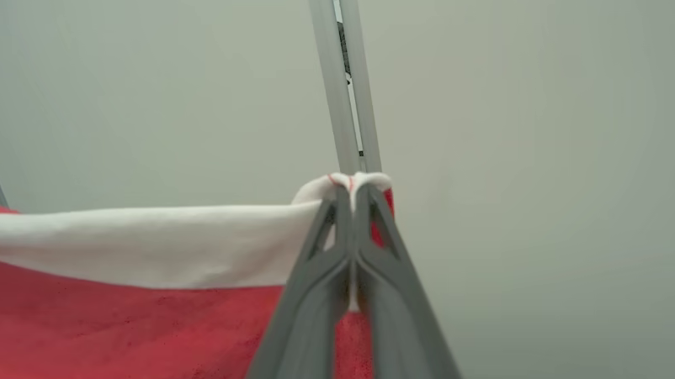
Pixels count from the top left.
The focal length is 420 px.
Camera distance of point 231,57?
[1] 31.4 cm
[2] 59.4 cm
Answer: [2] 59.4 cm
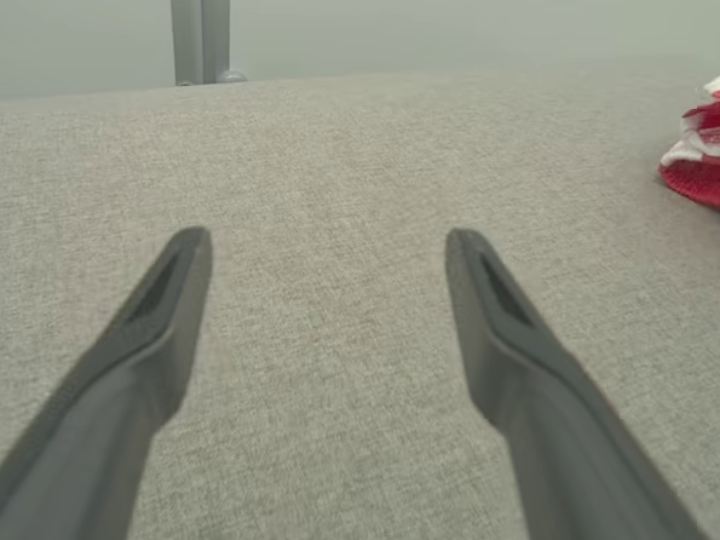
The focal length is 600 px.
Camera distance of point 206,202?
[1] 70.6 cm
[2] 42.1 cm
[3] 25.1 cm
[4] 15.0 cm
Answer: [3] 25.1 cm
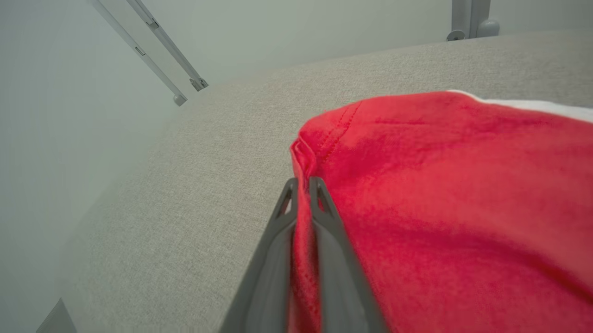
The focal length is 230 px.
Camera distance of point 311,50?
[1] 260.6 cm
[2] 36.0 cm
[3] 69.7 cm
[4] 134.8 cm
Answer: [3] 69.7 cm
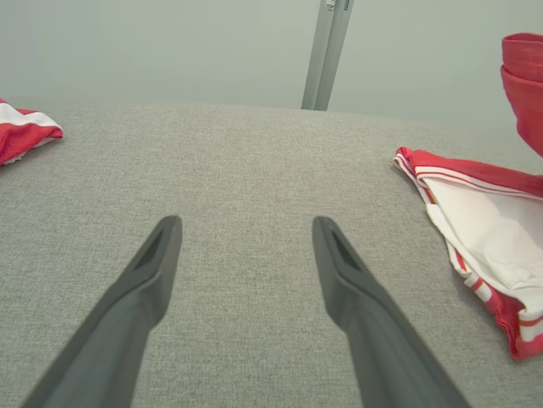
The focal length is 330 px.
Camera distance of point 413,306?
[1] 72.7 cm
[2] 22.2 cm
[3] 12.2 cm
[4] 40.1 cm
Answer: [2] 22.2 cm
